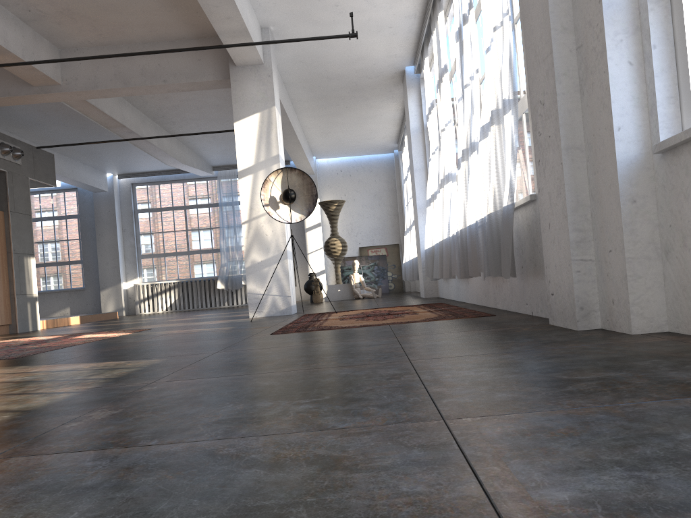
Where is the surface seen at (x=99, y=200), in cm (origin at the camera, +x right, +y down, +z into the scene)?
(-759, -200, 1670)

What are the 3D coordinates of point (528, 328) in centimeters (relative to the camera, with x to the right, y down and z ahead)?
(92, 33, 349)

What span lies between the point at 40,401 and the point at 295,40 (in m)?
5.97

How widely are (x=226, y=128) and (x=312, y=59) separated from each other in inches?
165

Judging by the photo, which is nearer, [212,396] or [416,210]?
[212,396]

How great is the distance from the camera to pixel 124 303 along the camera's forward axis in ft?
55.1

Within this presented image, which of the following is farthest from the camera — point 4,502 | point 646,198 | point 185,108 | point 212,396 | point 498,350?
point 185,108

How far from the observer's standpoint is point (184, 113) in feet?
38.6

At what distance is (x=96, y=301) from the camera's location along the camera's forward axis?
17.0 meters

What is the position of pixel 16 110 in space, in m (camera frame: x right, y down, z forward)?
(-6.39, -2.91, 10.77)

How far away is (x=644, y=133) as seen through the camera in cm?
282

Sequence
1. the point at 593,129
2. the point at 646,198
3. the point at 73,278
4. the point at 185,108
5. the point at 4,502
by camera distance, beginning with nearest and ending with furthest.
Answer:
the point at 4,502
the point at 646,198
the point at 593,129
the point at 185,108
the point at 73,278

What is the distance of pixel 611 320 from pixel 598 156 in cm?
83

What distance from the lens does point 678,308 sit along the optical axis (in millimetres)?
2698

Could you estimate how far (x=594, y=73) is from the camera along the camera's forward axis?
2991mm

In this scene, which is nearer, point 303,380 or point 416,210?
point 303,380

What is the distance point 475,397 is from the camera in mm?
1678

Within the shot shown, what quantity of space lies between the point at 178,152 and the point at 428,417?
1335 centimetres

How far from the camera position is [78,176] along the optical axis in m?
14.9

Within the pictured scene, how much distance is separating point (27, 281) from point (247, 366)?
9.23 metres

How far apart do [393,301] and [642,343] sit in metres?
7.34

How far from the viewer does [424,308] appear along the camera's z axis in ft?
21.8

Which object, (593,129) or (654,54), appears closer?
(654,54)
